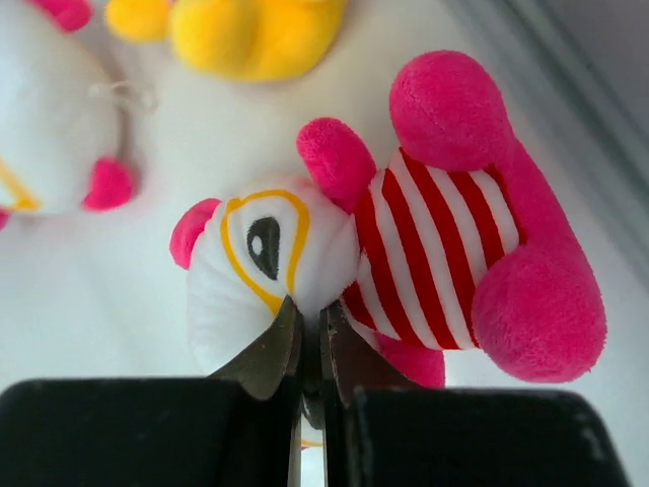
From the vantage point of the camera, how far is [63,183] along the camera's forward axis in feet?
0.756

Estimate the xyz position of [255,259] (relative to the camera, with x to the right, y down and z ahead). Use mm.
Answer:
(-24, 4, 140)

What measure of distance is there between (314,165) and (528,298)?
0.082 metres

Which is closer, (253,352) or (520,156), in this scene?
(253,352)

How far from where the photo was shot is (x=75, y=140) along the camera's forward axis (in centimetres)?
22.7

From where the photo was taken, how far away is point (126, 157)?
0.902 feet

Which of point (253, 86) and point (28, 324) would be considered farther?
point (28, 324)

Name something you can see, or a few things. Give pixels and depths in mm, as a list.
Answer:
- yellow toy (243,30): 166 mm
- pink toy (426,232): 126 mm

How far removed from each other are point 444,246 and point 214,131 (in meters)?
0.180

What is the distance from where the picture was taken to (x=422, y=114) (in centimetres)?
11.5

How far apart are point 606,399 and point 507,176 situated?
13.6cm

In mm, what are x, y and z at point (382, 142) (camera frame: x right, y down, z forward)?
(31, -56, 214)

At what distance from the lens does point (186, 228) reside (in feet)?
0.617

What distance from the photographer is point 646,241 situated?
177 millimetres

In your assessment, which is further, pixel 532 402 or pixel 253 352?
pixel 253 352

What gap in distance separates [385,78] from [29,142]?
19.6cm

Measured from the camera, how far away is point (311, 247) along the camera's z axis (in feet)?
0.435

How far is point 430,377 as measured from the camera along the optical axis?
0.461 ft
